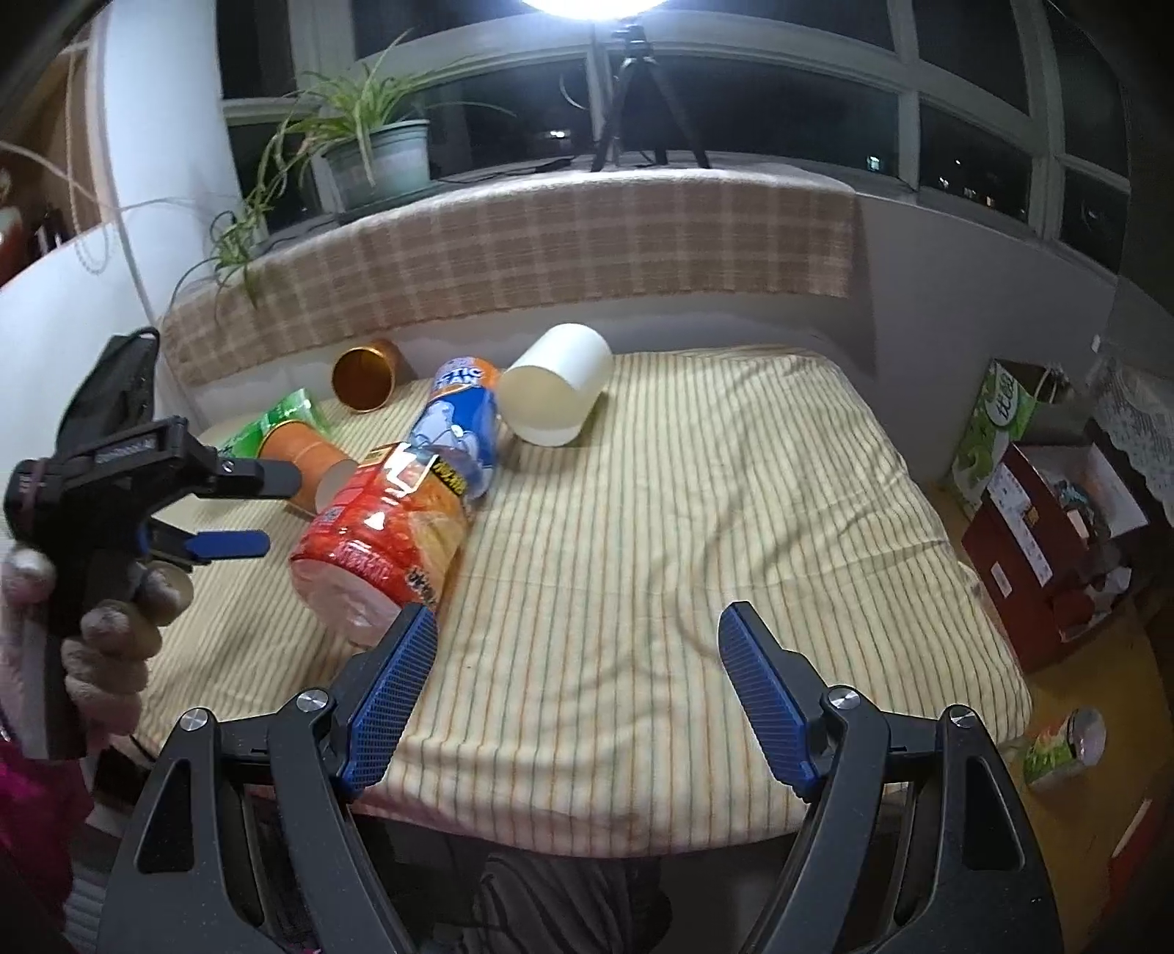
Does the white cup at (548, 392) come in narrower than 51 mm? No
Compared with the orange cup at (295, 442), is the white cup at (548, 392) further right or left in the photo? Right
